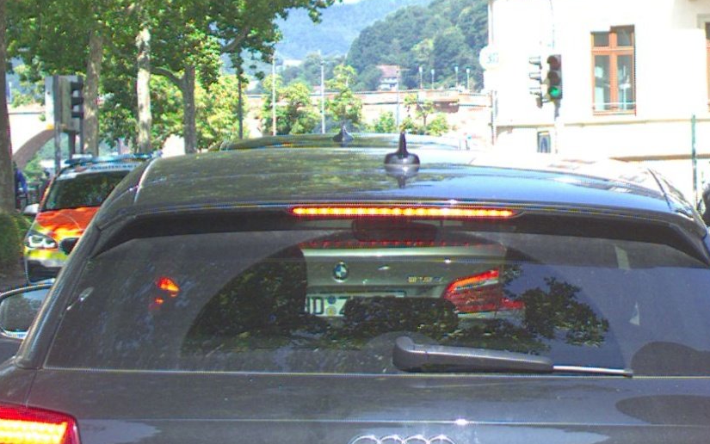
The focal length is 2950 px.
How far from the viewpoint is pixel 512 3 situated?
226ft

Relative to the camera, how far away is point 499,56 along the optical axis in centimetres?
6866

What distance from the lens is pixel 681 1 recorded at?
68499mm

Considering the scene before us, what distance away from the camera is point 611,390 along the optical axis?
4.98 meters

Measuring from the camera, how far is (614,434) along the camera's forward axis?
5022 millimetres
